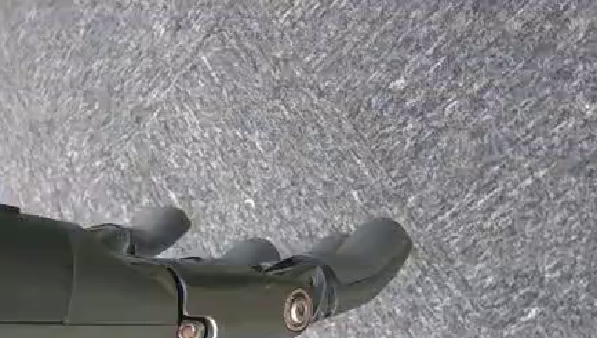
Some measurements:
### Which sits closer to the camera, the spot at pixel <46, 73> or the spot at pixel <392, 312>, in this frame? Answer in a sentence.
Of the two, the spot at pixel <46, 73> and the spot at pixel <392, 312>, the one nearest the camera is the spot at pixel <392, 312>.

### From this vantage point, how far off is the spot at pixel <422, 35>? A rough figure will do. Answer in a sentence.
In this image, the depth of the spot at pixel <422, 35> is roughly 66 cm.

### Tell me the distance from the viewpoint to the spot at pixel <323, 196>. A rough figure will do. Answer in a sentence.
From where the picture was taken, the spot at pixel <323, 196> is about 76 cm away.

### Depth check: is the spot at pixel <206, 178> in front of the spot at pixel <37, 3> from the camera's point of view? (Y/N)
Y

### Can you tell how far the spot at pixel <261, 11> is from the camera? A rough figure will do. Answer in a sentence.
The range from the camera to the spot at pixel <261, 11> is 79 cm.

